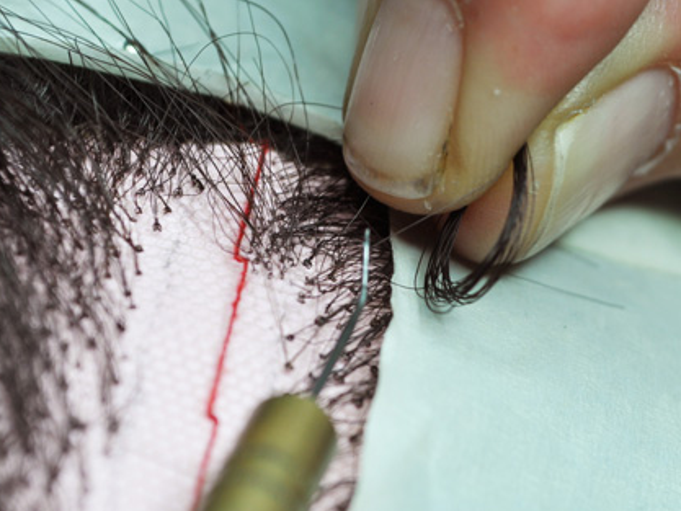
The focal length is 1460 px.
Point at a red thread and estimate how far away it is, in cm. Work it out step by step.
Location: (231, 328)
Edges: (195, 508), (267, 142)
Span in the image = √((267 − 195)² + (508 − 142)²) = 373 px
Physical span ≈ 2.4 cm
Distance = focal length × physical span ÷ span in the image = 1460 × 2.4 ÷ 373 = 9.4 cm
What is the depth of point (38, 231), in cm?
9.8
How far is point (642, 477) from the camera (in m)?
0.10
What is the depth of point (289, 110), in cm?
11.6
